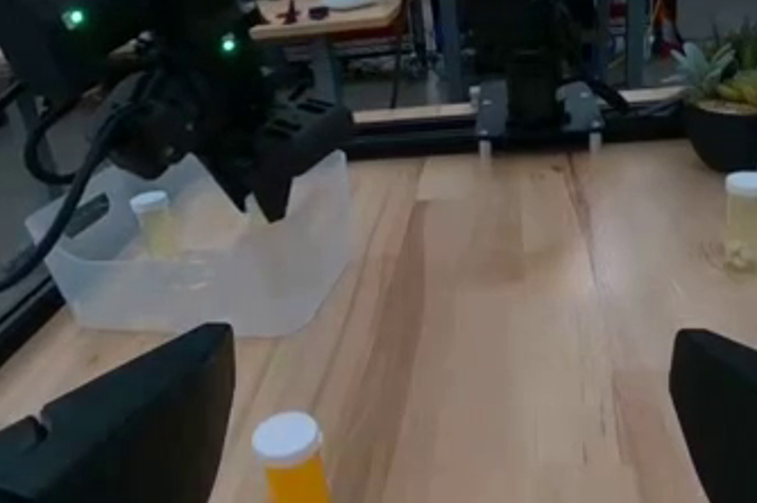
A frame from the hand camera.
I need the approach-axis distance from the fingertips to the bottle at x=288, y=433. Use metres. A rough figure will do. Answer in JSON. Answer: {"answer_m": 0.15}
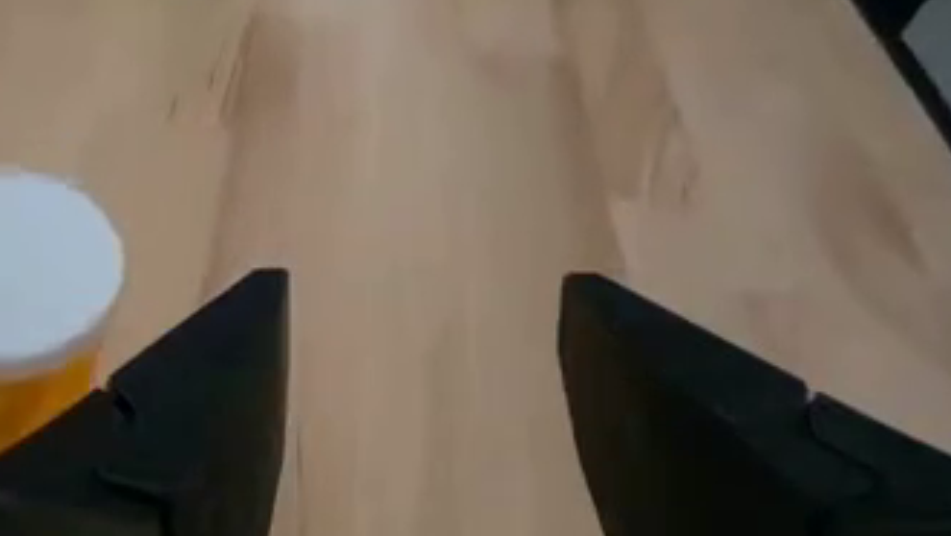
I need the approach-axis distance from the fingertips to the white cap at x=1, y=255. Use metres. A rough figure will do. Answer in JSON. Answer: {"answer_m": 0.06}
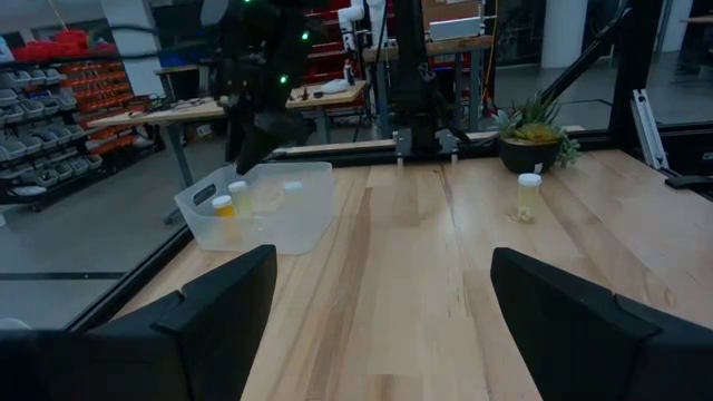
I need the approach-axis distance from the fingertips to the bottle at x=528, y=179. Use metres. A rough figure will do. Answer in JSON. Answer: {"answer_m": 0.34}
